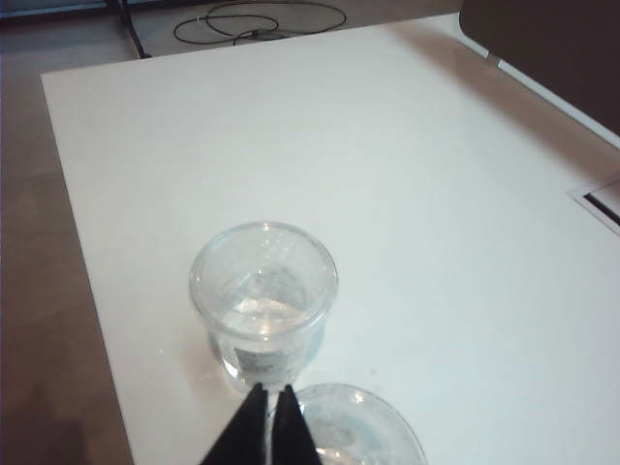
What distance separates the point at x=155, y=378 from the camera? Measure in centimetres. 36 centimetres
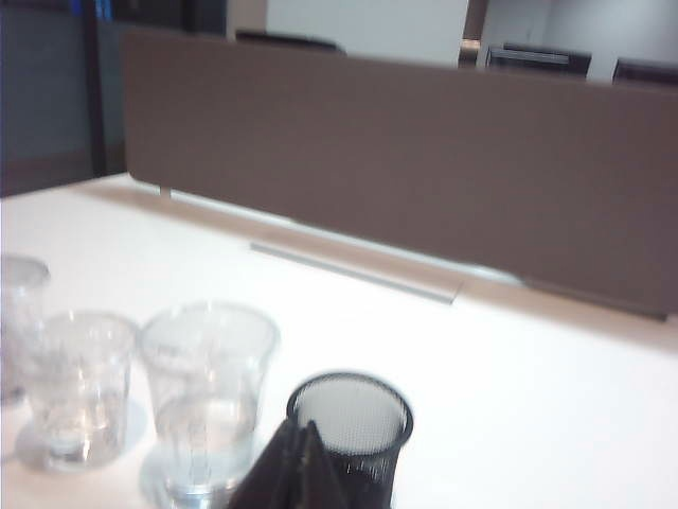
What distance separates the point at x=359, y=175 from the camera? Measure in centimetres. 87 centimetres
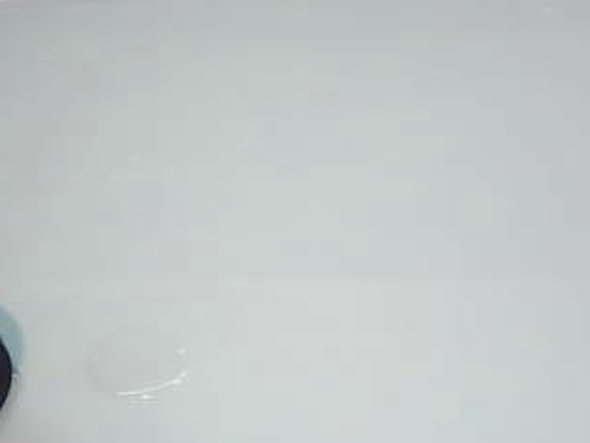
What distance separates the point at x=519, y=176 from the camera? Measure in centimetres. 40 centimetres
